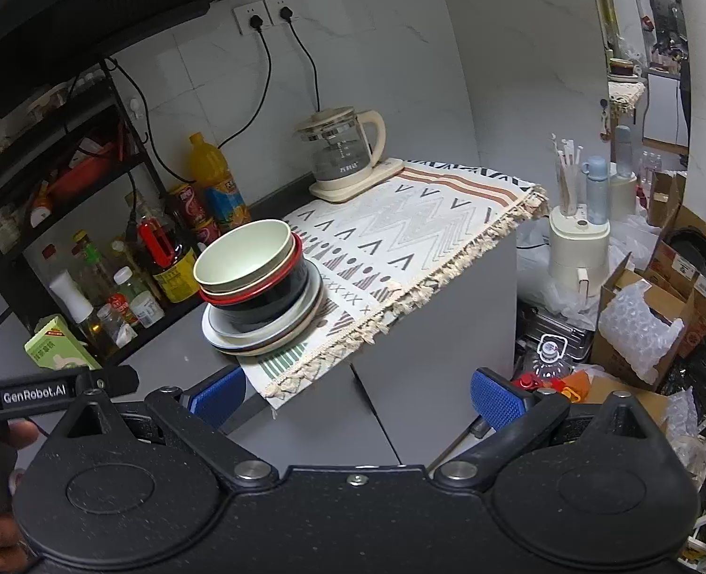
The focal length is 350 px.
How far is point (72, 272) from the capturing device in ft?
1.867

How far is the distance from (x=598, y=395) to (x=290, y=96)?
47.06 inches

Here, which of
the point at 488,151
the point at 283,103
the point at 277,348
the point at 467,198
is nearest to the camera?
the point at 277,348

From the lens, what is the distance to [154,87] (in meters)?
0.603

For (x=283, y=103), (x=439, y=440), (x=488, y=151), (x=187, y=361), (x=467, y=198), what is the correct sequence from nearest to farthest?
(x=187, y=361), (x=467, y=198), (x=283, y=103), (x=439, y=440), (x=488, y=151)

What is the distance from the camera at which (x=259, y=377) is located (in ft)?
1.475

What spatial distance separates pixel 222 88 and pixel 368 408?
77.2 centimetres

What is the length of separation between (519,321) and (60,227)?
49.96 inches

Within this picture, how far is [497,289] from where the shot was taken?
75.3cm

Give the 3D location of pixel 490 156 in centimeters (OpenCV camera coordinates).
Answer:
(55.6, -52.7, 127.8)

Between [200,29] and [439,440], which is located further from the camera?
[439,440]

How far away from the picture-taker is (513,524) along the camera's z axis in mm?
40

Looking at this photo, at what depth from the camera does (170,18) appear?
50.4 cm

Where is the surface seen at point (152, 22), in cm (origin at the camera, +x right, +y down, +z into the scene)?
(-41.2, -53.9, 47.7)

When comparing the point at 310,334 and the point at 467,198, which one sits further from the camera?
the point at 467,198

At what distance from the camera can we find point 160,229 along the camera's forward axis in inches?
22.79

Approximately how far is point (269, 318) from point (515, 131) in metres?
1.145

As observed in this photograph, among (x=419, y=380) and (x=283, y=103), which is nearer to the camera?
(x=419, y=380)

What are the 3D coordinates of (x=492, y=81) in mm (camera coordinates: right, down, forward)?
(506, -746, 1049)

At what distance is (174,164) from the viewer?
27.81 inches

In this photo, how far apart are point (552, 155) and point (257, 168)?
0.986 m

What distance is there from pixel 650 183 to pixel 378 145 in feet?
4.244

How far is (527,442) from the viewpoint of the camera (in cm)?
6.4
